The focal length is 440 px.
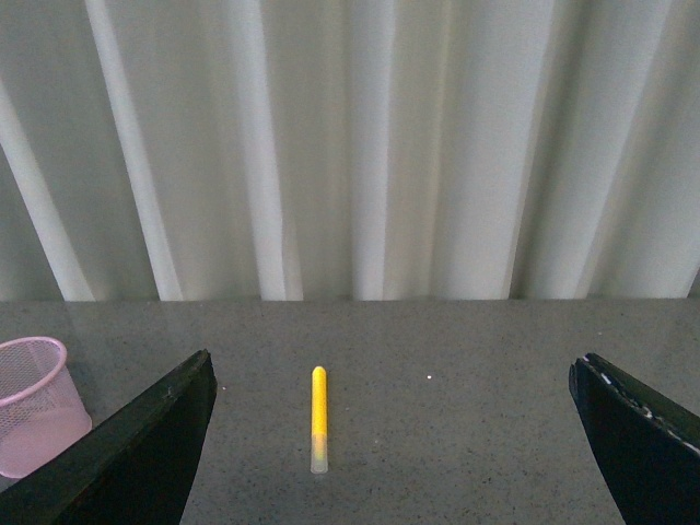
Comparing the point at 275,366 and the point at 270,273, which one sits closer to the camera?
the point at 275,366

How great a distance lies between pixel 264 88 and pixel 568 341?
1.590 ft

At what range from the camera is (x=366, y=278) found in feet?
2.079

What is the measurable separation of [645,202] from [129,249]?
2.509ft

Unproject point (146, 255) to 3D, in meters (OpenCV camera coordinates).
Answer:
(-0.321, -0.020, 0.681)

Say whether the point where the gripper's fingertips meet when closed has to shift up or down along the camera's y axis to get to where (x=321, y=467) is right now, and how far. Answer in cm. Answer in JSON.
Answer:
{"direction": "down", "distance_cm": 15.9}

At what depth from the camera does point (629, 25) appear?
0.467 m

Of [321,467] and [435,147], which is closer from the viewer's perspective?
[321,467]

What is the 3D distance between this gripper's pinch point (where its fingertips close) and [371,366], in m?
0.425

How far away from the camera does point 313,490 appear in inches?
14.79

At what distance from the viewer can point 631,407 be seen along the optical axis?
0.079 m

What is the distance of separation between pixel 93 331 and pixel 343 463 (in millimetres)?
400

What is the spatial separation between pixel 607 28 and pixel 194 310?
628 millimetres

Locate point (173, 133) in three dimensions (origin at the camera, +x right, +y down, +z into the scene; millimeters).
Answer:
(-222, -168, 543)

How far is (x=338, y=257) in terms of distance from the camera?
663mm

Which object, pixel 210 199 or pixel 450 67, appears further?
pixel 210 199

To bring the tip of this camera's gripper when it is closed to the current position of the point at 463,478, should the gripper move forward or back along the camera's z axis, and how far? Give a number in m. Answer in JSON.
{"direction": "forward", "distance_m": 0.283}

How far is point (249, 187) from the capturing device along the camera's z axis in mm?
581

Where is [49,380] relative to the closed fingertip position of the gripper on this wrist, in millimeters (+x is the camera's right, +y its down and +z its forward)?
(-258, 71, 259)

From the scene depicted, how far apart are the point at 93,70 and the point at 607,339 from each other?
738mm

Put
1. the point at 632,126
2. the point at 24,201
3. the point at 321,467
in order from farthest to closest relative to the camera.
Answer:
1. the point at 24,201
2. the point at 632,126
3. the point at 321,467

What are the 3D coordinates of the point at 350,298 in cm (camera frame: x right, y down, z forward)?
(0.0, 4.8, 69.0)

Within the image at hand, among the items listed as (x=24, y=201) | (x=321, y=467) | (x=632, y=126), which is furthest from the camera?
(x=24, y=201)

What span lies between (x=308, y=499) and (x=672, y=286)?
594 mm

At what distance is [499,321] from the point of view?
594 mm

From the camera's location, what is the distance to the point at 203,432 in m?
0.095

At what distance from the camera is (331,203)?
622 millimetres
